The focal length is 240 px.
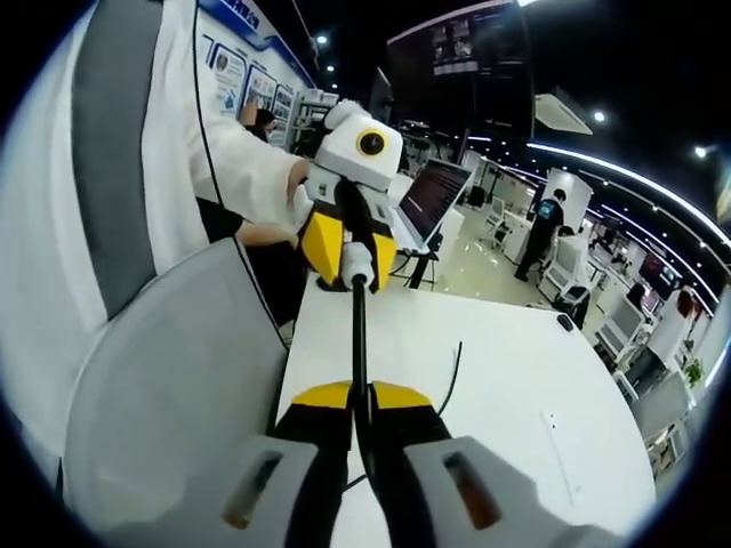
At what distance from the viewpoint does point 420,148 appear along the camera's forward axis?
13.907 feet

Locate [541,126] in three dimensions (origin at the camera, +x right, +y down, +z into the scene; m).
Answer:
(3.229, -2.733, 2.862)

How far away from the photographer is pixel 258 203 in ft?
0.934

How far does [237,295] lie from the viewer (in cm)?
31.3

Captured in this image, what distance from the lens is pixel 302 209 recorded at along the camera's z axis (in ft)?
0.573

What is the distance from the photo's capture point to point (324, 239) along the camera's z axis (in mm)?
147

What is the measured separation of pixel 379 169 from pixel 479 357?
1.685 ft

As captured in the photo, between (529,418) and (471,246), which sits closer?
(529,418)

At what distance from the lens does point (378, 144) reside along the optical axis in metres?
0.199

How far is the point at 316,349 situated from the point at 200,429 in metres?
0.282

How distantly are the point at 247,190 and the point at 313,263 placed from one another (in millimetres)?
202

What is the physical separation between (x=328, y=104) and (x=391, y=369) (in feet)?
14.809

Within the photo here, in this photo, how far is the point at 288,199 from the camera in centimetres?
27.0

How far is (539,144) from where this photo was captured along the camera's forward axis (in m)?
3.644

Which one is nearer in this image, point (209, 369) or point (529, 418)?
point (209, 369)

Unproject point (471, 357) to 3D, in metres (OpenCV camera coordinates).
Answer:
(0.258, 0.203, 0.525)

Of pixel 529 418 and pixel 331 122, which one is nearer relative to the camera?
pixel 331 122

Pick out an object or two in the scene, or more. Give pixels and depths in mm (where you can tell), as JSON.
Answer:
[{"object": "thin black cable", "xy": [358, 336]}, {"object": "gland", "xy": [355, 264], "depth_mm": 144}]
